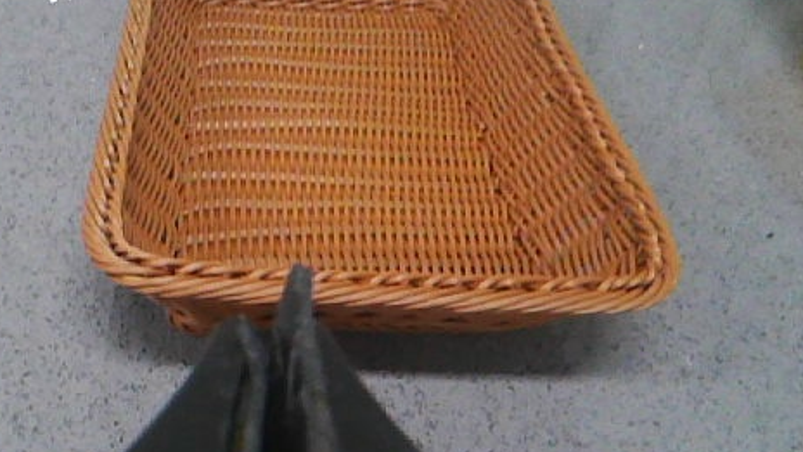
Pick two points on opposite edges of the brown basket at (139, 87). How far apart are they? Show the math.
True size ≈ 24.3 cm
Opposite edges: (102, 119), (610, 119)
Size in pixels = 610 - 102 = 508 px
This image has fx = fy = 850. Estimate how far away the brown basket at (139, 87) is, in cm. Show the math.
Distance = focal length * true size / size in pixels = 850 * 24.3 / 508 = 40.7 cm
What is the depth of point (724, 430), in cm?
36.5
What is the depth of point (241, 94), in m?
0.50
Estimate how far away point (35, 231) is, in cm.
42.2
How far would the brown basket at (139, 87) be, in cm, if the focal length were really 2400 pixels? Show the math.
Distance = focal length * true size / size in pixels = 2400 * 24.3 / 508 = 114.8 cm
